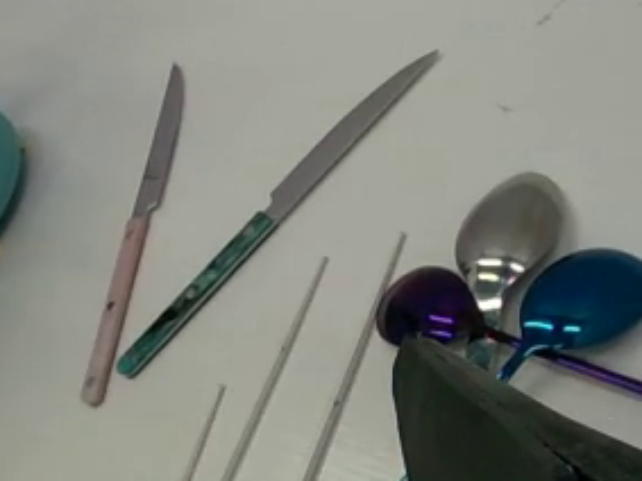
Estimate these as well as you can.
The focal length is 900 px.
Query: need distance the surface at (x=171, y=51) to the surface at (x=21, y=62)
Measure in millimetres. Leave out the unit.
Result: 175
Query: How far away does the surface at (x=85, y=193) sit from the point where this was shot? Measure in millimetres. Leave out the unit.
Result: 564
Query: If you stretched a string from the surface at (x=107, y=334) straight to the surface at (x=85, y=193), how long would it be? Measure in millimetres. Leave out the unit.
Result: 119
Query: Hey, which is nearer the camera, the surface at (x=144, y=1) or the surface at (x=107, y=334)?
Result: surface at (x=107, y=334)
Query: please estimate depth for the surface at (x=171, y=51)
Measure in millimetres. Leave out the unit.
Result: 593
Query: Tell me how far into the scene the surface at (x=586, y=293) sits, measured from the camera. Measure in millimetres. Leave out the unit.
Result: 347
